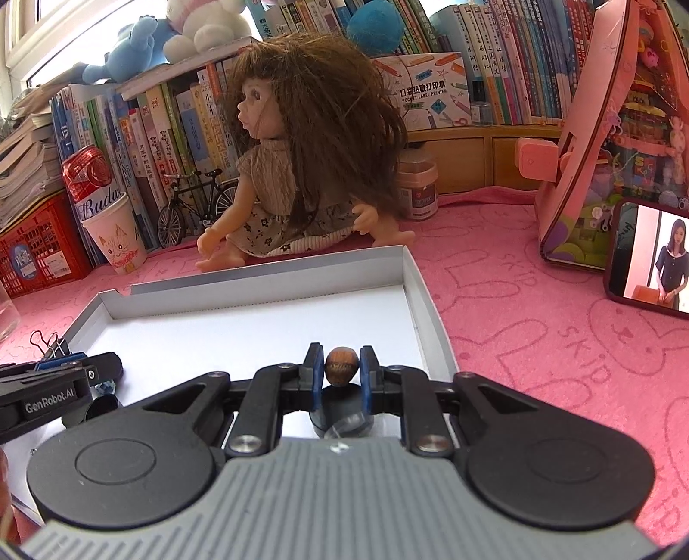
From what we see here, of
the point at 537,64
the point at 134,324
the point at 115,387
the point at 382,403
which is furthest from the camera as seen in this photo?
the point at 537,64

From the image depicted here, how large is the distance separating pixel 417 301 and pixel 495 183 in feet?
0.859

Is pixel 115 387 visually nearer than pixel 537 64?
Yes

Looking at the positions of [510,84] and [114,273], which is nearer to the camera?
[510,84]

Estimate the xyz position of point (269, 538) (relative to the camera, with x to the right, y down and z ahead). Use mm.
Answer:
(-10, 38, 33)

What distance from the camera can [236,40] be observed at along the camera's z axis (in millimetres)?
302

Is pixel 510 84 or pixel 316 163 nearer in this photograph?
pixel 316 163

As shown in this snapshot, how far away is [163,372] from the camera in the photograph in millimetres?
201

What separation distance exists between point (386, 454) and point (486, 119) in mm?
405

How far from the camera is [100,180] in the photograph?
309 millimetres

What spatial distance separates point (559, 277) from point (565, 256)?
0.064 ft

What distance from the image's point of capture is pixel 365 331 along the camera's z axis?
8.22 inches

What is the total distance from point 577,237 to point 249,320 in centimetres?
27.2

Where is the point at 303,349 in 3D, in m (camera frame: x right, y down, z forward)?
(-0.024, 0.049, 0.205)

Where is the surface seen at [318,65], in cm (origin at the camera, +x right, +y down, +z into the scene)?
(-1.8, -17.1, 22.3)

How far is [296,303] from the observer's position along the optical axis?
0.808 feet

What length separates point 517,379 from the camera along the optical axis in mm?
155

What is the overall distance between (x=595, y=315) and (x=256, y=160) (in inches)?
13.02

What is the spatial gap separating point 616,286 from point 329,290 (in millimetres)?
229

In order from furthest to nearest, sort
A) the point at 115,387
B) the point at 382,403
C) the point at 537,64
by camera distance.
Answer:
the point at 537,64
the point at 115,387
the point at 382,403

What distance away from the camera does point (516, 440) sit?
0.170 ft

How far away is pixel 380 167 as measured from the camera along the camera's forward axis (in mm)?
276

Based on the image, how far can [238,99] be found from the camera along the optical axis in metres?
0.280
